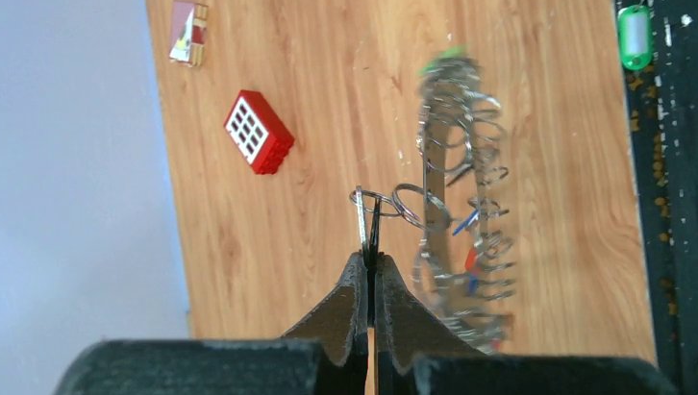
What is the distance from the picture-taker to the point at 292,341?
0.035 metres

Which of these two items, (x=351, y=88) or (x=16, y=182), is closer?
(x=351, y=88)

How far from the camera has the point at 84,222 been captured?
0.669 m

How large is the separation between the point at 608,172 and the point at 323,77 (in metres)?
0.326

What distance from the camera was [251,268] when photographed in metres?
0.630

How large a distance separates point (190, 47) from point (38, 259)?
381 mm

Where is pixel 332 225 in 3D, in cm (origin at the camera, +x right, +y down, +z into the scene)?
(-2.0, 3.5, 51.5)

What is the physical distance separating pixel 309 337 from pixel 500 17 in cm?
36.9

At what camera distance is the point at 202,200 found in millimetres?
701

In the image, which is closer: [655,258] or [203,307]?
[655,258]

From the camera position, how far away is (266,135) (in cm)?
53.2

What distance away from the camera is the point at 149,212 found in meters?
0.743

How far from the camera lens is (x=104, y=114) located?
2.317 feet

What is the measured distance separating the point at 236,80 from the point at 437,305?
1.396 ft

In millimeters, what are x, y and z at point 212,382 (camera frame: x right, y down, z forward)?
(-11, 14, 33)

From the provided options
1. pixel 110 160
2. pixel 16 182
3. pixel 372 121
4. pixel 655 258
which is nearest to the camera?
pixel 655 258

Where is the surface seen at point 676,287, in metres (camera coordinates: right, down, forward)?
(0.245, 0.068, 0.291)

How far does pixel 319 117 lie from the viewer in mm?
515

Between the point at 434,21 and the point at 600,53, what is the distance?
6.17 inches

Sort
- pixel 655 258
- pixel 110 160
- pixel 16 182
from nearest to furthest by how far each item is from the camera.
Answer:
pixel 655 258, pixel 16 182, pixel 110 160

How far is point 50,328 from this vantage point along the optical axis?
0.623m

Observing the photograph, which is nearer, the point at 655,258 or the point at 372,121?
the point at 655,258

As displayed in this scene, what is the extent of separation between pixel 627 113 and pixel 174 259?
0.722 meters
